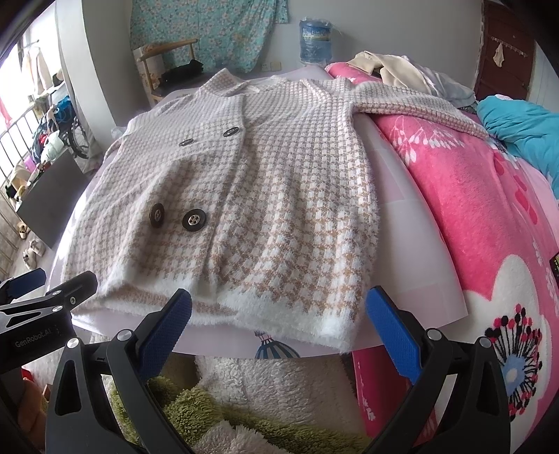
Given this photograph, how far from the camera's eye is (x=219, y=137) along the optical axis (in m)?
0.32

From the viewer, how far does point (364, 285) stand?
15.2cm

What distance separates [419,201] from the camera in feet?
0.71

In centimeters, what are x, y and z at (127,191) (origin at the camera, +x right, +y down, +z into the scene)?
(-22.9, -6.1, 26.8)

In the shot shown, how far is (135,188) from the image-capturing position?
0.25 m

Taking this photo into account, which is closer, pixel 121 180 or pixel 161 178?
pixel 161 178

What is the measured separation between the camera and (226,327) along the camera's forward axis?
6.61 inches

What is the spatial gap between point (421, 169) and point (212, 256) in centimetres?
30.1

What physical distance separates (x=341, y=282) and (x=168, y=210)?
198mm

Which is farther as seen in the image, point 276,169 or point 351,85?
point 351,85

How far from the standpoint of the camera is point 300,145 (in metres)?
0.29

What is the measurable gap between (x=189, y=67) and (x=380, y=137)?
139.4 cm

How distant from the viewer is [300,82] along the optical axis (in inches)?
17.89

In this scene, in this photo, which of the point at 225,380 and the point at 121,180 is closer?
the point at 225,380

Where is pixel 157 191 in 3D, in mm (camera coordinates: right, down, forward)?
(-140, -47, 220)

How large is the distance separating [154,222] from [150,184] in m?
0.07

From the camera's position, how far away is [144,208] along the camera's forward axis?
20.3cm

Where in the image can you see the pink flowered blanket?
[472,217]
